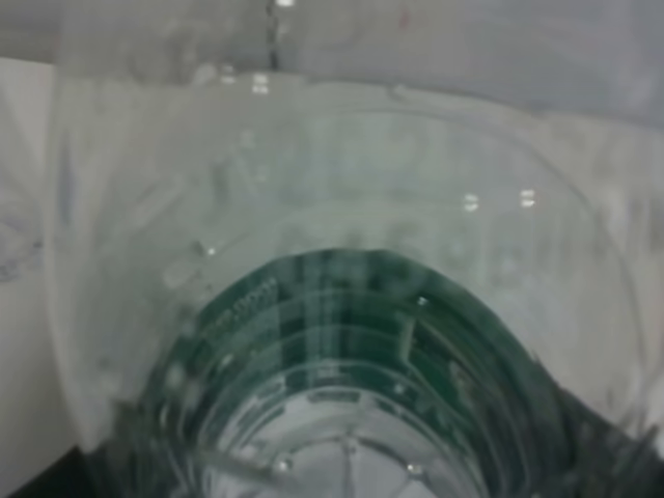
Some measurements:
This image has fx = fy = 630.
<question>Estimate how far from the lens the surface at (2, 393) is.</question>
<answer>The depth is 24.3 centimetres.</answer>
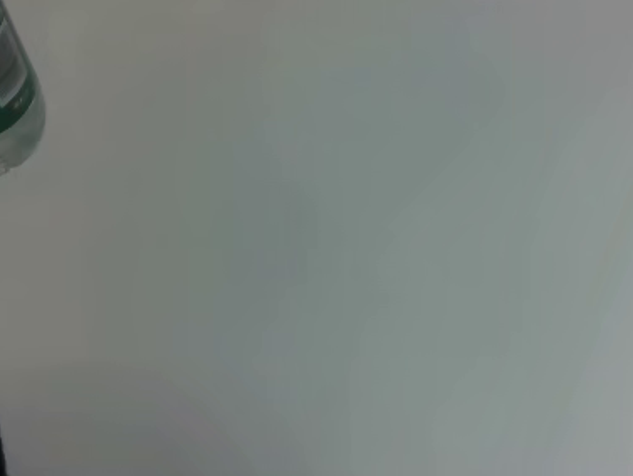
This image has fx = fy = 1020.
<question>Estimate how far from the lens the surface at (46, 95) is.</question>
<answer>The depth is 45.9 centimetres.</answer>
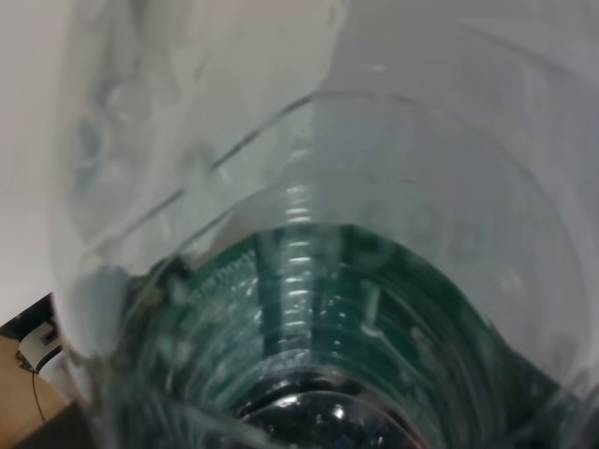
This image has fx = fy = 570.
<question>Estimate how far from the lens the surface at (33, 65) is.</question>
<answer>The depth is 23.2 centimetres.</answer>
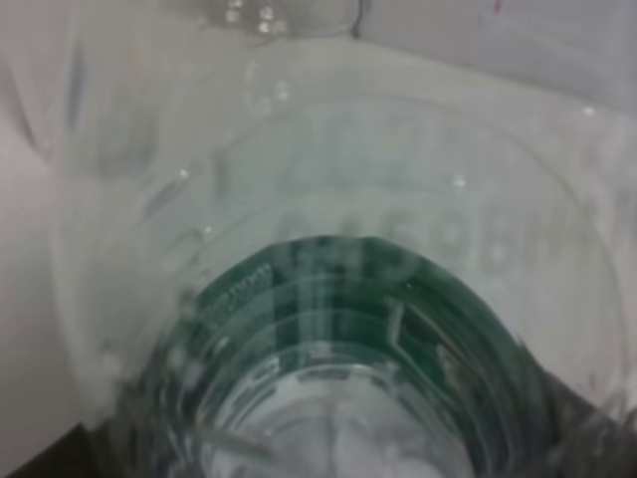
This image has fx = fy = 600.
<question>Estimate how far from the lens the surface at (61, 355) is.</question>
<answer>The depth is 19.9 centimetres.</answer>
